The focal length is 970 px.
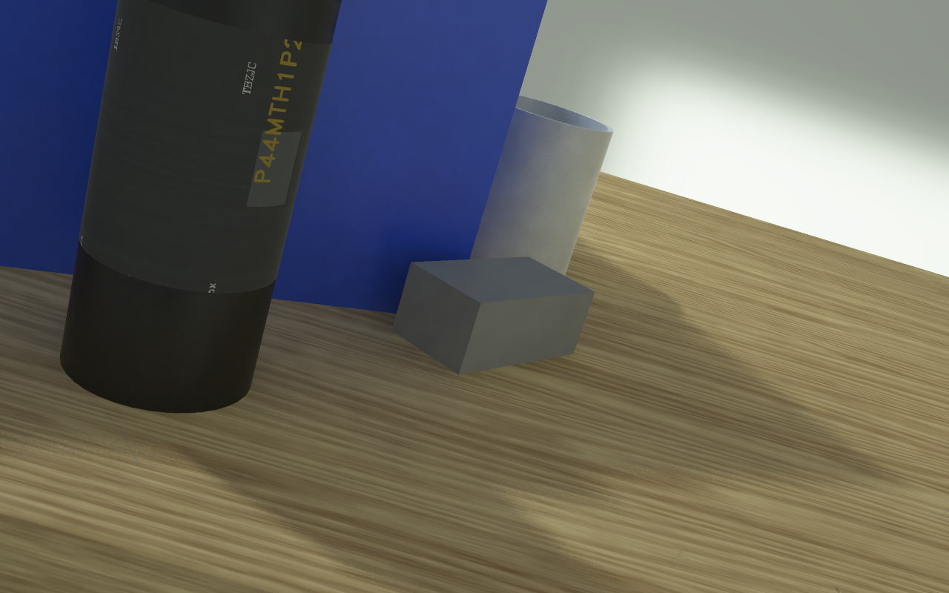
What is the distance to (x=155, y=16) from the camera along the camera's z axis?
0.827ft

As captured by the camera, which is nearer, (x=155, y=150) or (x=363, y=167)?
(x=155, y=150)

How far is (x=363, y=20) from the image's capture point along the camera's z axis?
0.364 meters

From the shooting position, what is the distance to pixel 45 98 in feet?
1.095

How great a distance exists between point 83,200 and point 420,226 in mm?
132

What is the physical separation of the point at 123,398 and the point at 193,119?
87 mm

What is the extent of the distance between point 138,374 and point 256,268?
0.046 meters

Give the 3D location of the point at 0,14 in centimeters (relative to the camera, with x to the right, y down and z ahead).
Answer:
(-15.6, -9.3, 31.8)

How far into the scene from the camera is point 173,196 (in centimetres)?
26.5

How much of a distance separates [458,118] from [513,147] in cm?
10.8

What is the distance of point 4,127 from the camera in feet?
1.092

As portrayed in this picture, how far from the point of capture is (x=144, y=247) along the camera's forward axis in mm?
270

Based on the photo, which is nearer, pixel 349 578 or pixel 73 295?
pixel 349 578

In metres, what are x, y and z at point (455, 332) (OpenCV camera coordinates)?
(-0.007, 0.014, 0.377)

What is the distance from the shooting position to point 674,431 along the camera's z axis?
386 mm

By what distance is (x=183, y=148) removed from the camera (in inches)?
10.26

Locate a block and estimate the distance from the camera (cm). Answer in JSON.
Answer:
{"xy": [491, 312], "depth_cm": 37.5}

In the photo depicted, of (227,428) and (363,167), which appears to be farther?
(363,167)
